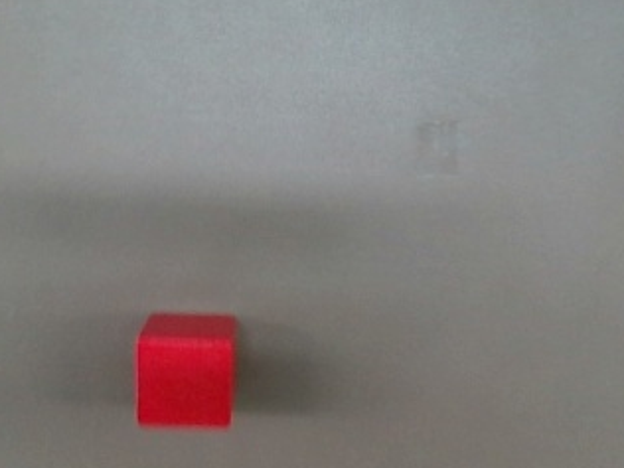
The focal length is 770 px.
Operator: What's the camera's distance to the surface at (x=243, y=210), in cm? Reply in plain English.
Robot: The distance from the camera to the surface at (x=243, y=210) is 42.6 cm.
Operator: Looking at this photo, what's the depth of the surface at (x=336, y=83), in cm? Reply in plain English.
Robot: Relative to the camera, the surface at (x=336, y=83) sits at a depth of 41.9 cm.
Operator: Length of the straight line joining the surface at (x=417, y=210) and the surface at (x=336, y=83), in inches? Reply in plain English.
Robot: The distance separating the surface at (x=417, y=210) and the surface at (x=336, y=83) is roughly 3.2 in.
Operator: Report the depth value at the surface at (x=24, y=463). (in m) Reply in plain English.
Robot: Measured from the camera, the surface at (x=24, y=463) is 0.439 m away.
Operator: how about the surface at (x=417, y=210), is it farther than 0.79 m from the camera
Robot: no
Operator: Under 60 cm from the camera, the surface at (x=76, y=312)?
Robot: yes
